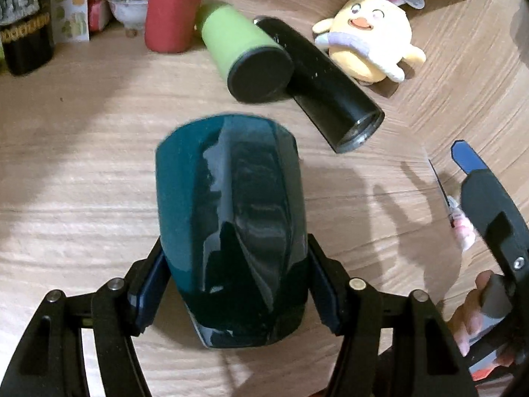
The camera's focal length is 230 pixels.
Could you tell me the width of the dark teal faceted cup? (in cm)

5.9

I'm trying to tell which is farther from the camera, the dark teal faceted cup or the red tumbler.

red tumbler

